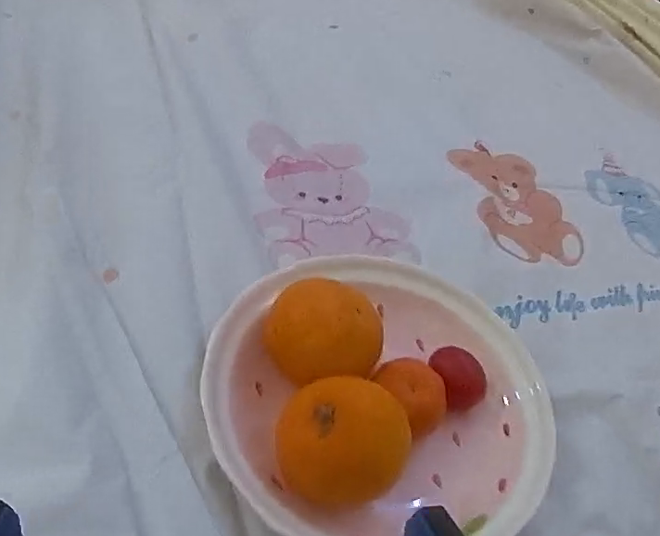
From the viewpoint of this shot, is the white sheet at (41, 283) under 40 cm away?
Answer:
Yes.
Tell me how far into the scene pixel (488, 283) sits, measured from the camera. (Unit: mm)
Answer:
395 mm.
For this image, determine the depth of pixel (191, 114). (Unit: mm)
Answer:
434 mm.
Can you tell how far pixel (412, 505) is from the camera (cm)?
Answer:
27.6 cm.
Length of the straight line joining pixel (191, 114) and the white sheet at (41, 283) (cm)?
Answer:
20.2 cm.
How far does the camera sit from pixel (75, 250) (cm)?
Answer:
31.8 cm.
